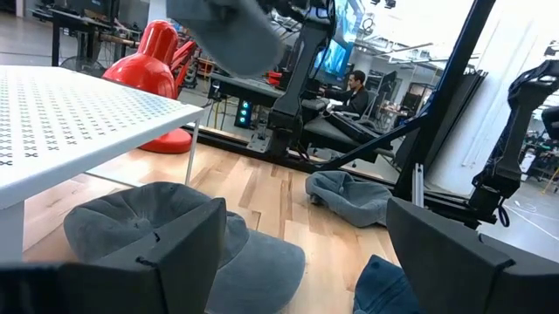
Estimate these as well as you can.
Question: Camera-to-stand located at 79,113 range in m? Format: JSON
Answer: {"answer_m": 0.267}

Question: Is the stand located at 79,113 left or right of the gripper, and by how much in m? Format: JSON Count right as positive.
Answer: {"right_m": -0.204}

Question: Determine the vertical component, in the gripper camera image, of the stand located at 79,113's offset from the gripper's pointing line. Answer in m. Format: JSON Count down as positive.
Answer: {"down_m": -0.005}

